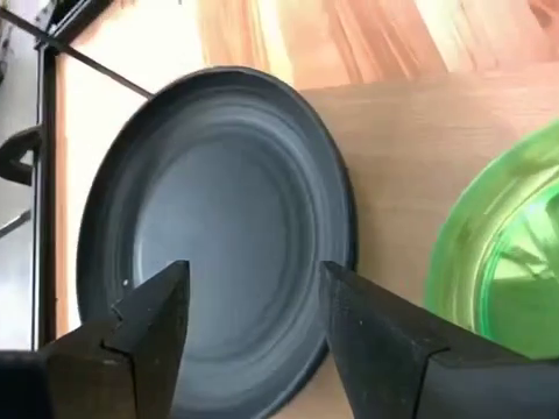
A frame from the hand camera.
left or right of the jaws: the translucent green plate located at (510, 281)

right

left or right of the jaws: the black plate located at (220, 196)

left

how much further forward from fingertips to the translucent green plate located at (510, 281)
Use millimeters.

31 millimeters

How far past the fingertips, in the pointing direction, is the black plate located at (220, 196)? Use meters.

0.133 meters

